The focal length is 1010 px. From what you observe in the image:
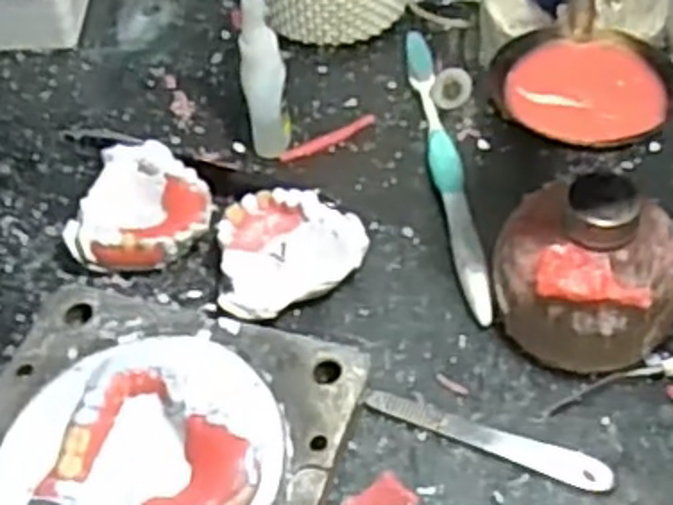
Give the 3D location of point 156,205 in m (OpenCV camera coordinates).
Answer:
(-0.081, -0.021, 0.460)

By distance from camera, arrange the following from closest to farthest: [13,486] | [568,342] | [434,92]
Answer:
[13,486]
[568,342]
[434,92]

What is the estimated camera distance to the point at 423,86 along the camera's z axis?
51.6cm

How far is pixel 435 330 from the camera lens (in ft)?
1.395

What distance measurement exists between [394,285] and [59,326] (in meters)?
0.142

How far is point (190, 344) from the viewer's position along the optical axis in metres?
0.377

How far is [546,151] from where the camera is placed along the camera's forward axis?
0.493 meters

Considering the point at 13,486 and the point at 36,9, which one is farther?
the point at 36,9

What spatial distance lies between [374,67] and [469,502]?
0.255m

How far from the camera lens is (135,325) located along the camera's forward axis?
1.266 ft

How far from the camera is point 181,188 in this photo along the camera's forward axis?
459 millimetres

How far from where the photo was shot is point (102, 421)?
1.191ft

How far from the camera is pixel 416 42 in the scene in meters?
0.530

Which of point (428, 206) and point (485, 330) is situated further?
point (428, 206)

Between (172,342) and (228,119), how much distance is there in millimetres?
171

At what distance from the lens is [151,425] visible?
0.365 meters

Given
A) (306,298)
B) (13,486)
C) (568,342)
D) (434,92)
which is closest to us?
(13,486)

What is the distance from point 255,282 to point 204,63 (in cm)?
16.8

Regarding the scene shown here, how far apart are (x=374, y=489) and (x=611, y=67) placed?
18.3 centimetres

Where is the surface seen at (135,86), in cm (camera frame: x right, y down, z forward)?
(-10.5, -8.7, 53.7)

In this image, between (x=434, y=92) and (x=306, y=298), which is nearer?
(x=306, y=298)

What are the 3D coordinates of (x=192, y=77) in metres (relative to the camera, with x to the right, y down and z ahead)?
(-0.076, -0.092, 0.540)

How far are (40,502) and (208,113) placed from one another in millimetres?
240
